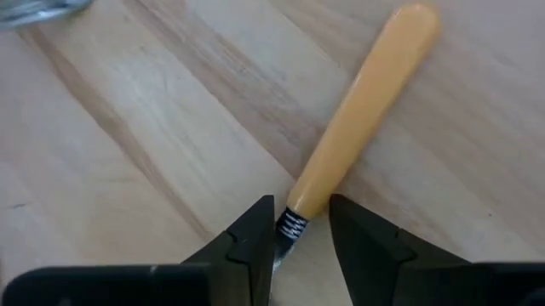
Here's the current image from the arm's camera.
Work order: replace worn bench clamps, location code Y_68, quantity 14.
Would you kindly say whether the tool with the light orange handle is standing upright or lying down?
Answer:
It is lying down.
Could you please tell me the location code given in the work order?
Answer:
Y_68
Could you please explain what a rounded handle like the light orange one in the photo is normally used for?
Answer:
It is normally used for gripping a tool by hand.
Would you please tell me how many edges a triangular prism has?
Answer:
Nine edges
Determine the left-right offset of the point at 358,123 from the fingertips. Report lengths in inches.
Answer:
0.8 inches right
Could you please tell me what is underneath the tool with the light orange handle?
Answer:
A wooden surface
